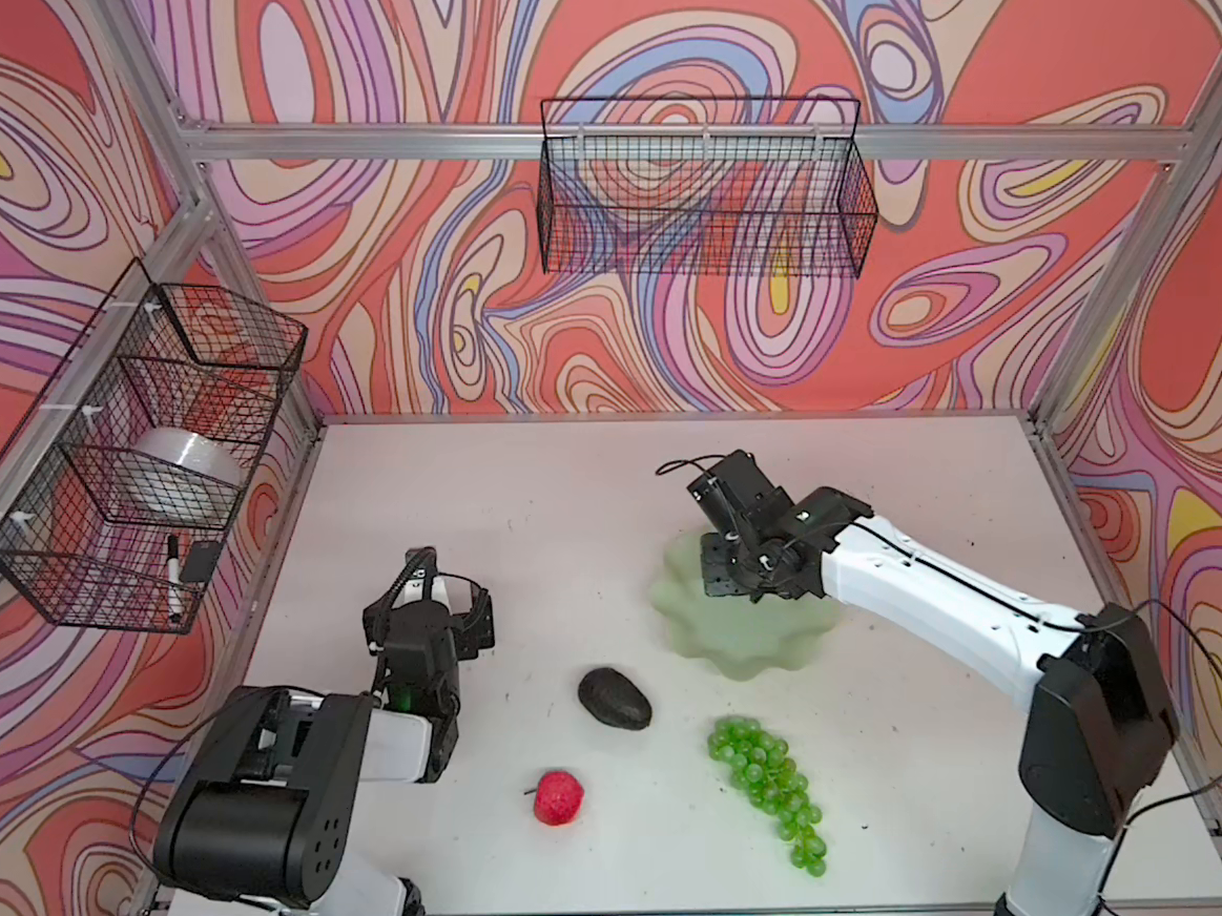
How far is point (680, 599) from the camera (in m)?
1.01
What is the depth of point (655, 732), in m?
0.90
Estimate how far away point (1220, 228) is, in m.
0.91
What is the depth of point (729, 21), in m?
0.85
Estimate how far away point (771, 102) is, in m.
0.92
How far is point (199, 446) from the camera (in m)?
0.75
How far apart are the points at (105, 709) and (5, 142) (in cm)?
54.9
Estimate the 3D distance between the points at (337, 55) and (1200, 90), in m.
0.99
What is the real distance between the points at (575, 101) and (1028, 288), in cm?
69.3
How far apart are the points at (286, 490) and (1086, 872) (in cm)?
111.8
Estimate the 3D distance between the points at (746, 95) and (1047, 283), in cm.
52.3
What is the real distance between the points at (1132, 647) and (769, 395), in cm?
82.6
